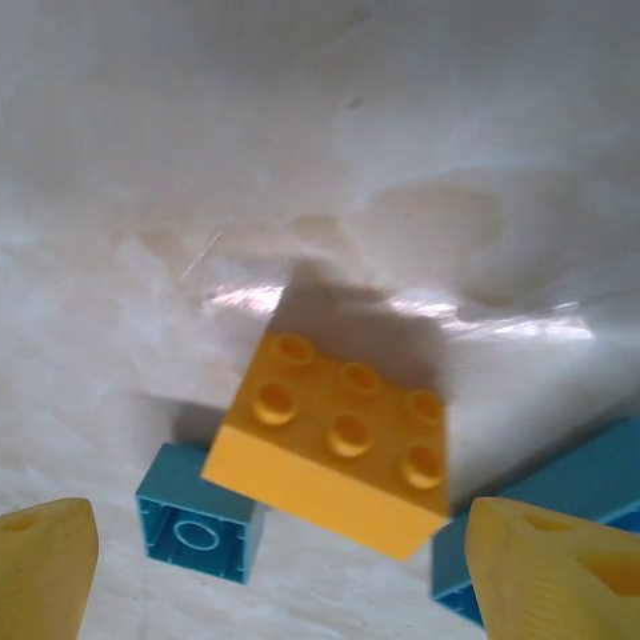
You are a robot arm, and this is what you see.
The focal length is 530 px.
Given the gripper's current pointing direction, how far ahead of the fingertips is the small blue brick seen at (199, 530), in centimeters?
Around 4.0 cm to go.

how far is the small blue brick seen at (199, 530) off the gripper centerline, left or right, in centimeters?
2.3 cm left, more or less.

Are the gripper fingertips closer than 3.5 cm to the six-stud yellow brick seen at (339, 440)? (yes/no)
Yes

